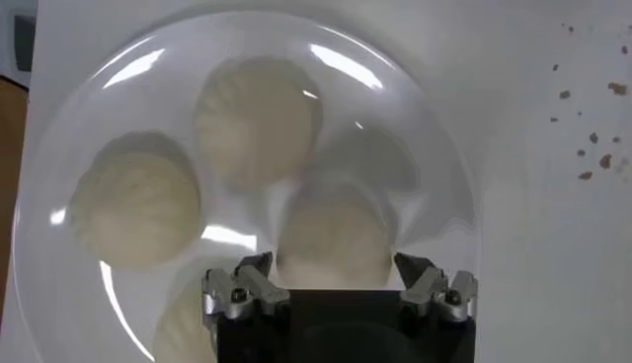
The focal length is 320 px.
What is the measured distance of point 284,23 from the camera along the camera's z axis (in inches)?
8.71

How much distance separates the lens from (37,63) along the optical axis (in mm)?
242

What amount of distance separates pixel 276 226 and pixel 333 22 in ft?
0.522

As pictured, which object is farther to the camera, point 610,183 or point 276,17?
point 610,183

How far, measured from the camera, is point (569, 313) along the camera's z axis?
250 mm

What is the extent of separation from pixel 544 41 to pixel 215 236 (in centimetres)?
28.9

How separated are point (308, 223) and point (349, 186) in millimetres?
40

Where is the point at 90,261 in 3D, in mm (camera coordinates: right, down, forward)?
(-170, 58, 237)

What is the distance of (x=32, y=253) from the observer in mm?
233

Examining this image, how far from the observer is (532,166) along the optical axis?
0.247m

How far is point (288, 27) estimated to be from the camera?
22.0 cm

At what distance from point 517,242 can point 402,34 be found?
7.19 inches

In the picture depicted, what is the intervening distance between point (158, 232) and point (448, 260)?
0.696ft

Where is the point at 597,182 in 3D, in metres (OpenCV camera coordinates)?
(0.215, 0.000, 0.248)

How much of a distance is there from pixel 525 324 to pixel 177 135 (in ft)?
0.991

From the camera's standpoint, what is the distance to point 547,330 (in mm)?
250

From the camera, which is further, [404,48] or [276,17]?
[404,48]

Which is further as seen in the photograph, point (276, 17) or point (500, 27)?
point (500, 27)

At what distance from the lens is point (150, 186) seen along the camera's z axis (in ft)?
0.737

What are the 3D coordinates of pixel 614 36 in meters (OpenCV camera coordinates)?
(0.224, -0.111, 0.245)

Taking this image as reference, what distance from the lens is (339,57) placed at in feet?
0.733
